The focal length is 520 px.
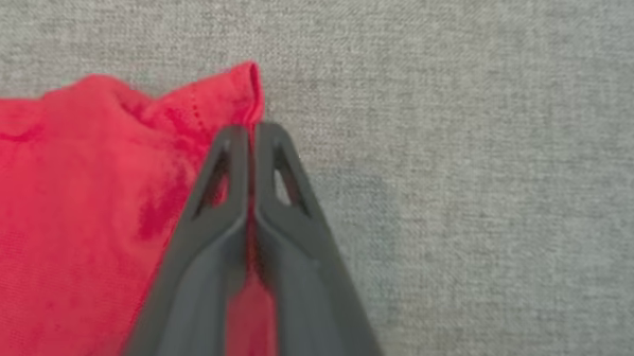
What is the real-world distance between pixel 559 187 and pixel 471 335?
4.2 cm

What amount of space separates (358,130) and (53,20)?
0.08 m

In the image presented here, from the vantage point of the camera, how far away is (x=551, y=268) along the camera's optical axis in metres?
0.14

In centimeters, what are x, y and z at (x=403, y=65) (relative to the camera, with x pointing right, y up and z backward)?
(2.2, 2.9, -13.5)

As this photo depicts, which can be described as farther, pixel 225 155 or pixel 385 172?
pixel 385 172

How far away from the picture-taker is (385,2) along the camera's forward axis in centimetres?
13.5

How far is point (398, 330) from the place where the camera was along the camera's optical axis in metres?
0.13

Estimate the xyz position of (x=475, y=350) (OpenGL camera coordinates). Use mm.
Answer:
(36, -39, -136)

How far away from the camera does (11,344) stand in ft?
0.38

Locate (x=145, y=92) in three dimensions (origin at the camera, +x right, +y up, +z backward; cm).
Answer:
(-4.2, 2.1, -12.4)

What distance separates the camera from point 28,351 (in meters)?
0.12

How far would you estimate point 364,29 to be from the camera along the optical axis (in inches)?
5.26

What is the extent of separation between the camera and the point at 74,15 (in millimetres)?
122

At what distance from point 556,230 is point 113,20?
121mm

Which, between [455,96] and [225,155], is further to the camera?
[455,96]

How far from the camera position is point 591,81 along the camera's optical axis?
0.14 metres

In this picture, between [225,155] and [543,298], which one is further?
[543,298]

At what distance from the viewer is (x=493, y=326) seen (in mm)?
137

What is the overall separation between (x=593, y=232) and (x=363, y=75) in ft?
0.22

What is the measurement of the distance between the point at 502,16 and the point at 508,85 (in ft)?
0.06

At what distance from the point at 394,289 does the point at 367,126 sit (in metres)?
0.04
